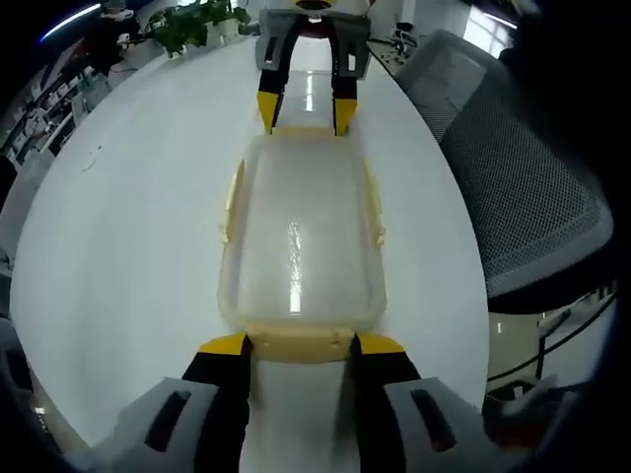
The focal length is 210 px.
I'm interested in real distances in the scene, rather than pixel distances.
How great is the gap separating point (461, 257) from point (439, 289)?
0.134 ft

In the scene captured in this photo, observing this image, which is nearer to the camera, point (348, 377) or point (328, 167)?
point (348, 377)

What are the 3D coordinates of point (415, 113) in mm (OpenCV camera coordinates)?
(155, -182, 237)

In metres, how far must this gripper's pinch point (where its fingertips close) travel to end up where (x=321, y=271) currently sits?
0.032

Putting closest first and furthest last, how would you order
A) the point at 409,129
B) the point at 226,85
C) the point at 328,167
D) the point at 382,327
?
the point at 382,327 < the point at 328,167 < the point at 409,129 < the point at 226,85

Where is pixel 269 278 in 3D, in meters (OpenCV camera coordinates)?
(-0.026, 0.026, 0.133)

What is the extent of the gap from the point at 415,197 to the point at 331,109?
15.2 centimetres

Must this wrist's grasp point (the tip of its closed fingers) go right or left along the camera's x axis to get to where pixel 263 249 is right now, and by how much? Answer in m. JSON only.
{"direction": "left", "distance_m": 0.029}

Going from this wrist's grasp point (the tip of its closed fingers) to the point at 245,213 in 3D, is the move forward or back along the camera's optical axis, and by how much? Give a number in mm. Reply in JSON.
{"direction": "forward", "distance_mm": 29}

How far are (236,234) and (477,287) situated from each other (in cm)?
20.5

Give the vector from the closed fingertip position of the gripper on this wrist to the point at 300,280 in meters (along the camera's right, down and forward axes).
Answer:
(-0.003, -0.024, 0.005)

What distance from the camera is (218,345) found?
0.086m

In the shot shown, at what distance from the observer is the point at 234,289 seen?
0.131 m

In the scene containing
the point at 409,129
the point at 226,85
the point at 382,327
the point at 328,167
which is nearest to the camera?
the point at 382,327

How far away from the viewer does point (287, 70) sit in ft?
0.472

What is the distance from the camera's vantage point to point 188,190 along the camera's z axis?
0.169m

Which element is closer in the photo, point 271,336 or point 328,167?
point 271,336

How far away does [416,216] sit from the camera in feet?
0.527

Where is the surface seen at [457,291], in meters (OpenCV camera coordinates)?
(0.119, 0.043, 0.133)

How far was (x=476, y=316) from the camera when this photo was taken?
12.3 centimetres

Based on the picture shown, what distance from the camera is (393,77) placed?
0.315m

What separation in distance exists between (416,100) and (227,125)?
32.9 cm

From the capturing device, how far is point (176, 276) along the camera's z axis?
0.444 feet

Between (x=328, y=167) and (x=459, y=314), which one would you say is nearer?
(x=459, y=314)

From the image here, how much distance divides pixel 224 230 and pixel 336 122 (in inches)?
5.54

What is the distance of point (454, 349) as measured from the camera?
113mm

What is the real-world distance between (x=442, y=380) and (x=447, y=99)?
37.7 cm
